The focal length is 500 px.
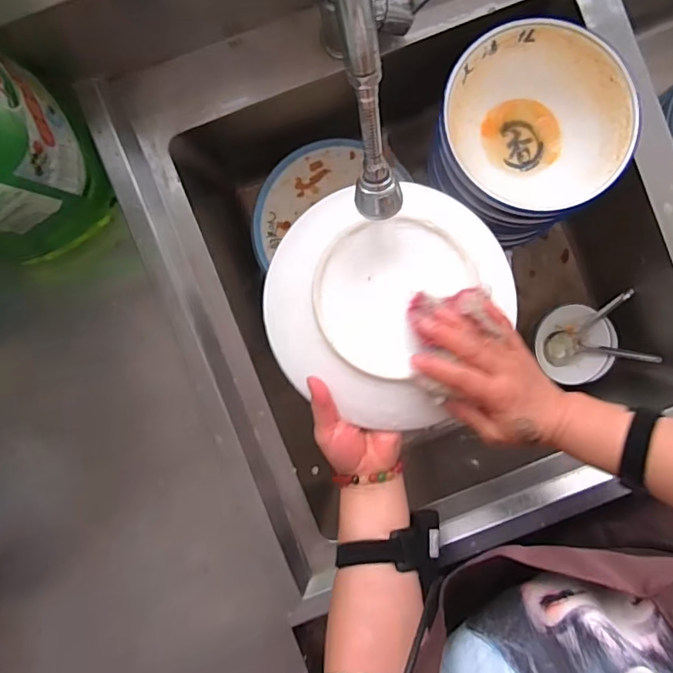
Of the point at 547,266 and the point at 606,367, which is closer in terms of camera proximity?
the point at 606,367

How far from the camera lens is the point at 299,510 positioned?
0.614 m

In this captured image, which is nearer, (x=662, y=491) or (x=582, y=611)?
(x=582, y=611)

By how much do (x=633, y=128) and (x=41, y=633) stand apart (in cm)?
91.3

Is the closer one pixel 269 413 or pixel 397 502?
pixel 397 502

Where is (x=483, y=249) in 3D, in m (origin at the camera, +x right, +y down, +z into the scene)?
(0.153, -0.091, 0.499)

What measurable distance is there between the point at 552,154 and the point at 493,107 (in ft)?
0.295

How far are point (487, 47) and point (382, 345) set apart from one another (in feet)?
1.112

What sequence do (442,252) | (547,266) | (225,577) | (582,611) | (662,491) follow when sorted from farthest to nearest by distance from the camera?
1. (547,266)
2. (225,577)
3. (442,252)
4. (662,491)
5. (582,611)

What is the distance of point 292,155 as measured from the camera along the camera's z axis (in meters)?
0.706

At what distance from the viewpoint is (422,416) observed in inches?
18.22

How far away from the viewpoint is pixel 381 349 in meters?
0.460

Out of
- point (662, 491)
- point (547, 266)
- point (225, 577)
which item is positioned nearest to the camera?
point (662, 491)

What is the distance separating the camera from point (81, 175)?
53.9cm

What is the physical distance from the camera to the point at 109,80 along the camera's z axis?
0.582 meters

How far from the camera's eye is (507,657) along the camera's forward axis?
0.303m

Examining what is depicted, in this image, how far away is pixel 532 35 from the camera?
0.503m

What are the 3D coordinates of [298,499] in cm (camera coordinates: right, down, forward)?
(-4.1, 19.0, 61.4)

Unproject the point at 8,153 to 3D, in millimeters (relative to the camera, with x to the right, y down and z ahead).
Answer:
(-274, -156, 450)

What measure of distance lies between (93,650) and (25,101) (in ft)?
2.113

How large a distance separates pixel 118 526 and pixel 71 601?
0.113 metres

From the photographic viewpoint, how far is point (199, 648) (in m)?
0.679

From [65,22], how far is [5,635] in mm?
756
